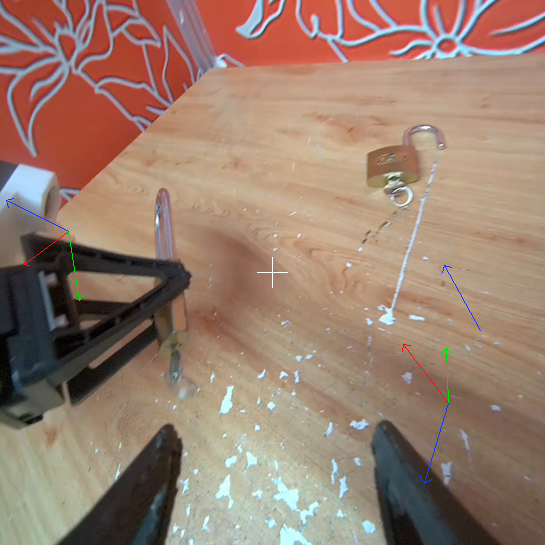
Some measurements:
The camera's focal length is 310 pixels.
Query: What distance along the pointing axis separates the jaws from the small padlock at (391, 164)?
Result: Around 10.0 inches.
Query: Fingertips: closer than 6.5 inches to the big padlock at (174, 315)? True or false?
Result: True.
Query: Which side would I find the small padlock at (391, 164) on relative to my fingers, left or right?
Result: Right.
